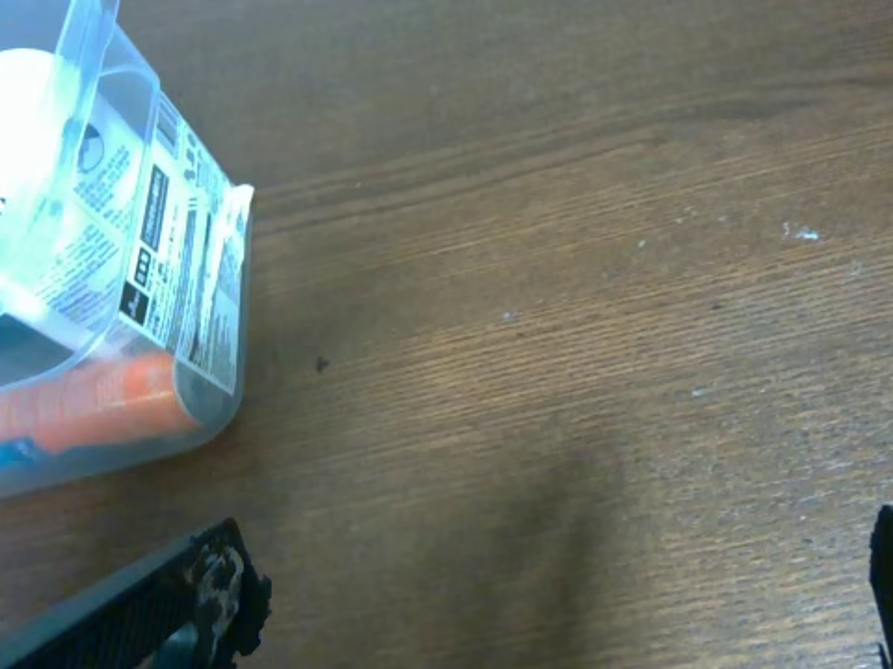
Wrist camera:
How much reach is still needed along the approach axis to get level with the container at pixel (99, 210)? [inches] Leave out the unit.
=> 3.0
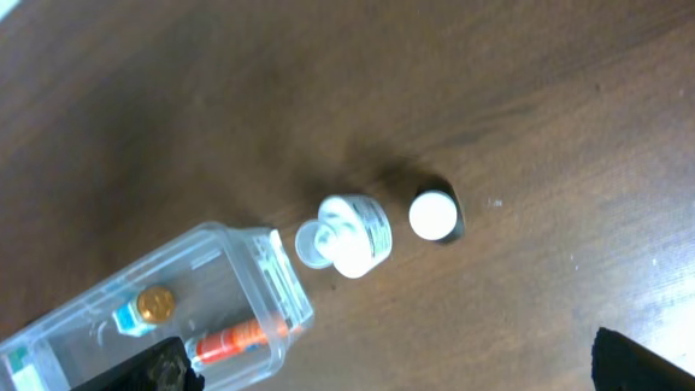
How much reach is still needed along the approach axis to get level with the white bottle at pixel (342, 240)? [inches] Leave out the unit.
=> 6.6
